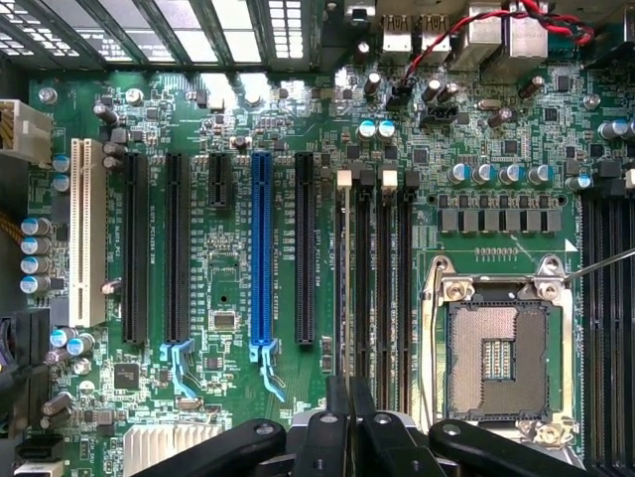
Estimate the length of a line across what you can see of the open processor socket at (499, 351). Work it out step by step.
Physical span ≈ 7.7 cm
Edges: (421, 352), (573, 351)
Span in the image = √((573 − 421)² + (352 − 351)²) = 152 px
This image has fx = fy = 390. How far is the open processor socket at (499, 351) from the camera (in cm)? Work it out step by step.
Distance from the camera = focal length × physical span / span in the image = 390 × 7.7 / 152 = 19.8 cm
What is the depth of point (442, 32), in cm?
18.0
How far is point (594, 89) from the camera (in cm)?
19.7
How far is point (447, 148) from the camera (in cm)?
19.5
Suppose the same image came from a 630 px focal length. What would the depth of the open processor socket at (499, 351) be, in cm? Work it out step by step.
Distance from the camera = focal length × physical span / span in the image = 630 × 7.7 / 152 = 31.9 cm
